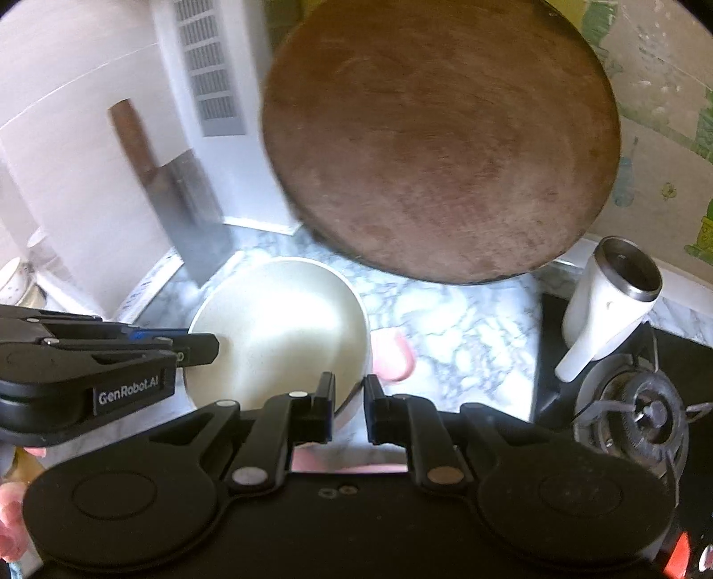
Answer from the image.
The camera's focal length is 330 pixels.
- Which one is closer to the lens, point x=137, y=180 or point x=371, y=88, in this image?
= point x=371, y=88
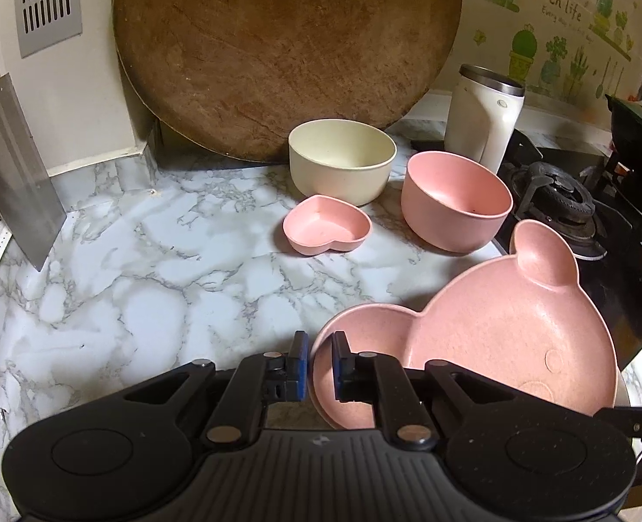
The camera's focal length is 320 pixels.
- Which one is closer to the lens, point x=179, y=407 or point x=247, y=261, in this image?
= point x=179, y=407
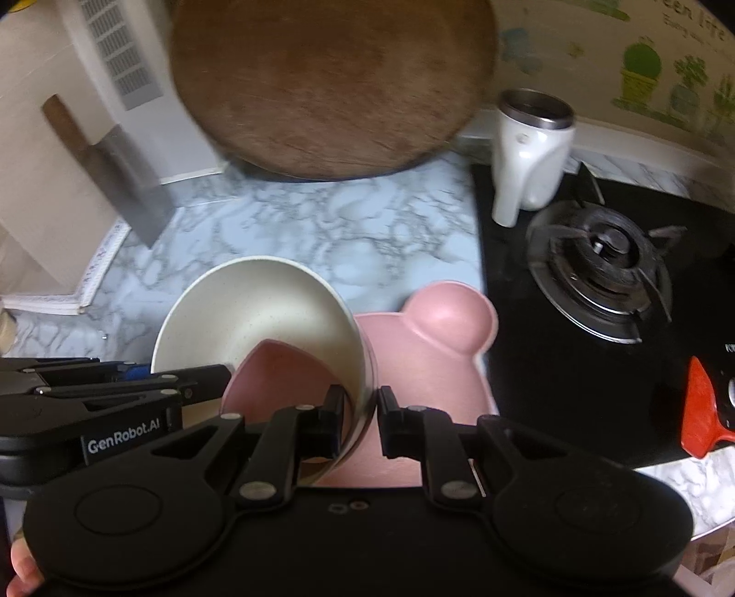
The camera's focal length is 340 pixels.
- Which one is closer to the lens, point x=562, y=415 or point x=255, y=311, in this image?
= point x=255, y=311
